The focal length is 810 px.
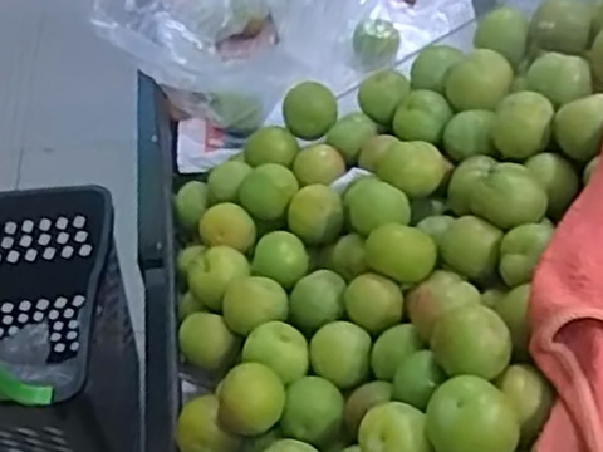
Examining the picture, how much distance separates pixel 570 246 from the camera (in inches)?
16.59

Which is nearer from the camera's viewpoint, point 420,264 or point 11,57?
point 420,264

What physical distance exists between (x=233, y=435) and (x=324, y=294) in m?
0.101

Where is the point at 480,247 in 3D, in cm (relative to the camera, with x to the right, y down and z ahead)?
(10.2, 1.3, 46.9)

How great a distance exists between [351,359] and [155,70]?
280 mm

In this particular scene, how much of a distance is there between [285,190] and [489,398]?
0.222 meters

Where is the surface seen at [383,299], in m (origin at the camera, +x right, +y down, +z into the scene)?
(0.048, 0.043, 0.476)

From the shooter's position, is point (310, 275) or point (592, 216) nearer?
point (592, 216)

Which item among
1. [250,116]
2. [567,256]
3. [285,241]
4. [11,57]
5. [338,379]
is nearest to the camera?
[567,256]

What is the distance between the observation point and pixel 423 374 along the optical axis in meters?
0.421

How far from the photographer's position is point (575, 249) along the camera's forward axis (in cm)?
41.9

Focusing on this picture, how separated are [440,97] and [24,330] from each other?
1.054 meters

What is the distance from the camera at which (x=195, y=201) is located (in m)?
0.589

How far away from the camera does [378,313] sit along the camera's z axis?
1.564 ft

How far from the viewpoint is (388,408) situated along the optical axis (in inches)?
15.92

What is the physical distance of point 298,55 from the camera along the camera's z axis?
0.605 m

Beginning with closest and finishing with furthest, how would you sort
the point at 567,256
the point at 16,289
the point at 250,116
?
the point at 567,256 < the point at 250,116 < the point at 16,289

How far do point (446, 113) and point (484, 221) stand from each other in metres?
0.106

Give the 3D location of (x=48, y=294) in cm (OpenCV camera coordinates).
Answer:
(-43.3, 11.7, 137.0)

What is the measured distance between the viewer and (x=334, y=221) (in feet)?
1.750

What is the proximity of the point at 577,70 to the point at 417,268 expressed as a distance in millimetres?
162

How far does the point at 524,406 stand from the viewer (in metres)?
0.396

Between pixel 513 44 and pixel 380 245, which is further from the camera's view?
pixel 513 44
